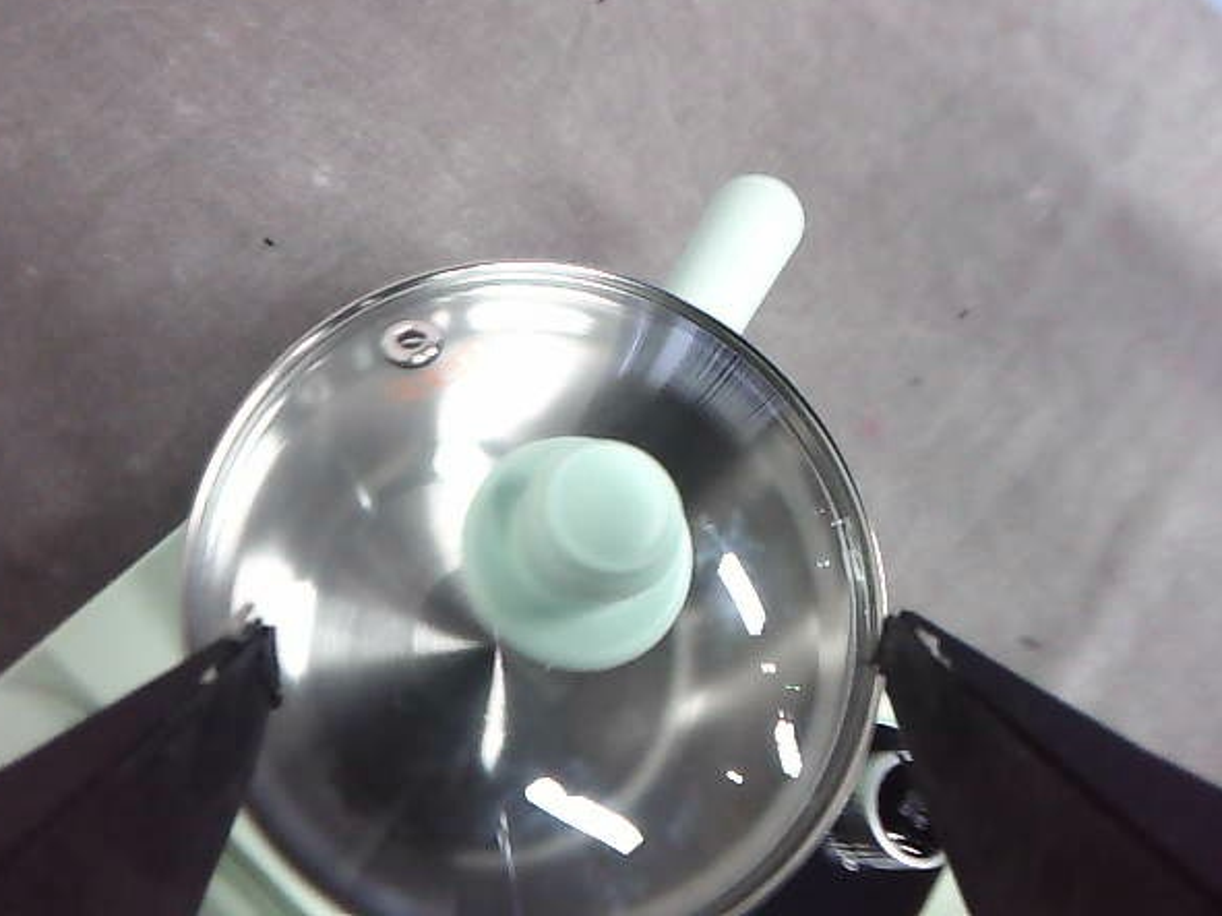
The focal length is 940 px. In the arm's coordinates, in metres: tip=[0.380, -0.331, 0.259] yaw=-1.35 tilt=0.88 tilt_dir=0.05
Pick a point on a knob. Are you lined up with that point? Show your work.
Knob: pixel (577, 551)
Spot straight below the gripper: (504, 764)
Error right in the picture ≈ 0.005 m
Error up in the picture ≈ 0.029 m
Picture right, in the arm's axes = (cos(yaw), sin(yaw)) = (cos(-1.35), sin(-1.35)) = (0.219, -0.976)
Picture up, in the arm's axes = (-sin(yaw), cos(yaw)) = (0.976, 0.219)
Move = error right * picture right + error up * picture up = 0.005 * (0.219, -0.976) + 0.029 * (0.976, 0.219) = (0.029, 0.001) m
Target = tip + move = (0.380, -0.331) + (0.029, 0.001) = (0.409, -0.330) m
Distance to move = sqrt(0.029^2 + 0.001^2) = 0.029 m
Lined up (within 0.02 m)? 0.029 >= 0.02, so no
